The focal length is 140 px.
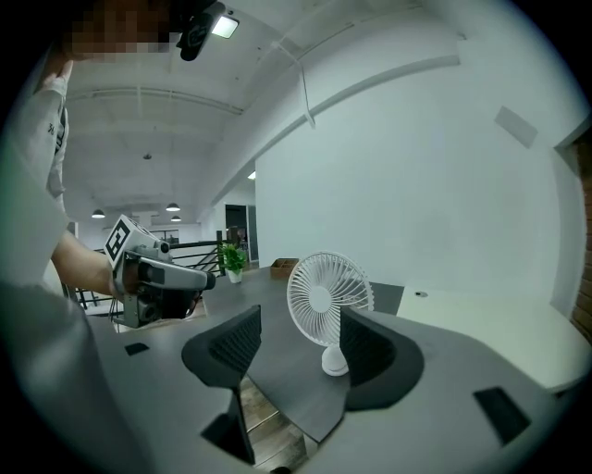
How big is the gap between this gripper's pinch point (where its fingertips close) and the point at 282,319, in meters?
0.487

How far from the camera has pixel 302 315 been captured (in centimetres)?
21.5

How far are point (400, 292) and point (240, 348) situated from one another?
82.0 cm

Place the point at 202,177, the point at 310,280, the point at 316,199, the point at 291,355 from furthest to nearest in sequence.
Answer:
the point at 202,177, the point at 316,199, the point at 291,355, the point at 310,280

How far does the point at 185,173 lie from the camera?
384.9cm

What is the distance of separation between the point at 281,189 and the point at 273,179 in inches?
8.50

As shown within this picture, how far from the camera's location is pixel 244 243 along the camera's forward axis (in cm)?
499.4

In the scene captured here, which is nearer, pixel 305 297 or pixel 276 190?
pixel 305 297

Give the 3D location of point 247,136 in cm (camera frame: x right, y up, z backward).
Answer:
(-78.1, 157.4, -180.2)

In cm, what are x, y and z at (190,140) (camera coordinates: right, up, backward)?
(-272.1, 248.2, -255.7)

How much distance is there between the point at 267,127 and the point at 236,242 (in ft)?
6.834

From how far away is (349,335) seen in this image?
0.297ft

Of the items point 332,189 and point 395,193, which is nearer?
point 395,193

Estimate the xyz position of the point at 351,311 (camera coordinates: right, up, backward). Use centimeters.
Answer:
(4.1, -5.6, -9.7)

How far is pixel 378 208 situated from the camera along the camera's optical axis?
29.54 inches

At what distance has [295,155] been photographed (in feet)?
3.925

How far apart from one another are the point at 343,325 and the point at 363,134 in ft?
3.520

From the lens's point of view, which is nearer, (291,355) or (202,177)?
(291,355)

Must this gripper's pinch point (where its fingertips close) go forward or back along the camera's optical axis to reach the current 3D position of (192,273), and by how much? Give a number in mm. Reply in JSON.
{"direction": "forward", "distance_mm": 36}

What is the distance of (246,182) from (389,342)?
5.098m

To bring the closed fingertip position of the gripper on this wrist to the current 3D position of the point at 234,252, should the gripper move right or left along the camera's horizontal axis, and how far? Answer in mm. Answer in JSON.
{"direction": "left", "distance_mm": 441}

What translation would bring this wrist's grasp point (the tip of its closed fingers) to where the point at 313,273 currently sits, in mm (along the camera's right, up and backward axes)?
(30, -1, -107)

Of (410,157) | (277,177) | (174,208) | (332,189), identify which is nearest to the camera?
(410,157)

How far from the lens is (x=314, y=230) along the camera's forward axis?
1109 mm

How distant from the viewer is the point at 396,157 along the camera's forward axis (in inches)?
25.08

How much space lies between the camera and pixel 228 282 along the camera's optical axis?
3.167ft

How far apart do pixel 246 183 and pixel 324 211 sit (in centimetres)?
425.4
